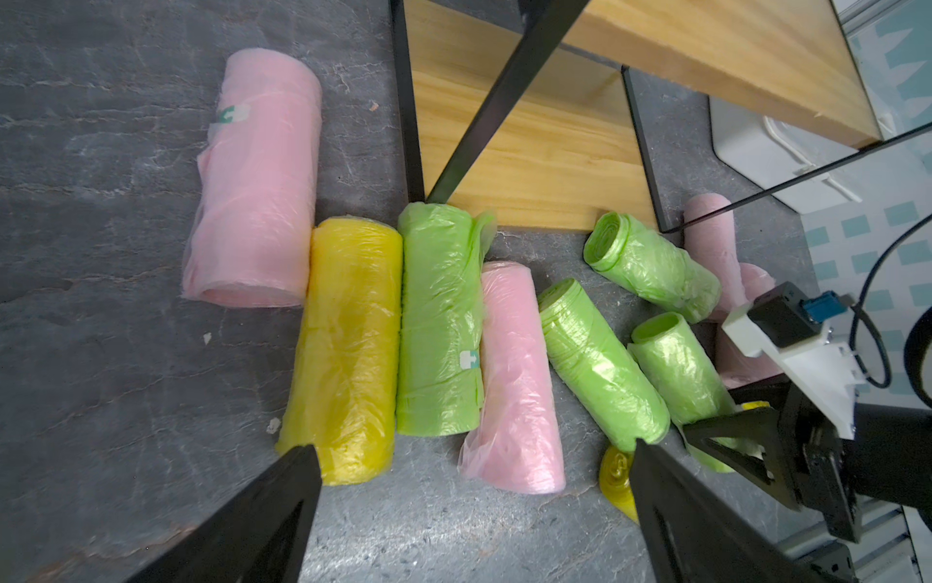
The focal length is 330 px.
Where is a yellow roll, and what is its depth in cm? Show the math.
Location: (344, 381)
Endpoints: (298, 343), (397, 360)
Size in the image = √((397 - 298)² + (360 - 343)²) = 100 px
Real size ≈ 5.3 cm
Distance = focal length × real size / size in the image = 330 × 5.3 / 100 = 17.5 cm
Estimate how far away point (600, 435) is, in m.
0.28
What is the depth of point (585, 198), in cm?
32.6
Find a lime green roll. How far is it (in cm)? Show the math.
Location: (448, 241)
Endpoints: (401, 319), (482, 320)
Size in the image = √((482 - 401)² + (320 - 319)²) = 81 px
Real size ≈ 5.0 cm
Distance = focal length × real size / size in the image = 330 × 5.0 / 81 = 20.4 cm
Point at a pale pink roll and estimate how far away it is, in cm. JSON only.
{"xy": [247, 253], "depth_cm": 16.0}
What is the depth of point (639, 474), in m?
0.09
